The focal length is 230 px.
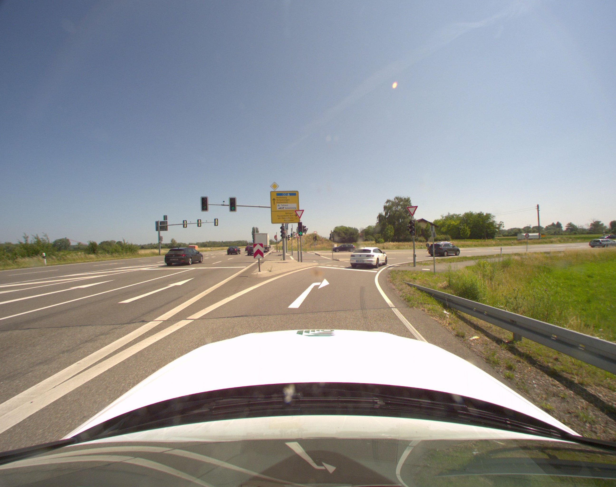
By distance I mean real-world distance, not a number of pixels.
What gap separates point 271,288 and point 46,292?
312 inches

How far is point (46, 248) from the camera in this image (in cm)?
2373

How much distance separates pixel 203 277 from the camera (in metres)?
11.4

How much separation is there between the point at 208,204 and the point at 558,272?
97.0 ft

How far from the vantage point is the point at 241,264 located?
63.7 ft

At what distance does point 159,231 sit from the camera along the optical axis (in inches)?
1624

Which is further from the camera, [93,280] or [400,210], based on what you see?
[400,210]

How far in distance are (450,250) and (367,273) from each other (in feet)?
71.8

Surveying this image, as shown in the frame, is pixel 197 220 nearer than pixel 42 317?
No

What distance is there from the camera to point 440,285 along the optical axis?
379 inches

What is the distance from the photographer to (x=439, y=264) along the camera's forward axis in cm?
2003

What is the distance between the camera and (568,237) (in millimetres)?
56729

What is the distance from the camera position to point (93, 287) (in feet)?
29.0

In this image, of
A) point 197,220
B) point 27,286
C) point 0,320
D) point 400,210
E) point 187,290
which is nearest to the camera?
point 0,320

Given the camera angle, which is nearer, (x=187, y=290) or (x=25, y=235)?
(x=187, y=290)

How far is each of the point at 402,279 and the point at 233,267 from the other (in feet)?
38.3

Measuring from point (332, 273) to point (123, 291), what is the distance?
886 cm

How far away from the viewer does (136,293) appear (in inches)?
293

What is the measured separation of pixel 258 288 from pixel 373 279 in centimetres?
493

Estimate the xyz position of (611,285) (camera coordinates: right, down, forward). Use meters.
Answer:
(17.86, 2.54, 13.75)

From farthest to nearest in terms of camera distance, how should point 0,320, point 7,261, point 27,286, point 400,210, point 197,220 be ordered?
point 400,210, point 197,220, point 7,261, point 27,286, point 0,320

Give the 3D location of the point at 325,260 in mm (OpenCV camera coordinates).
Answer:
(1317, 1788, 22639)

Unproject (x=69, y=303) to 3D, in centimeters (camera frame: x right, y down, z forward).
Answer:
(-665, 167, 633)
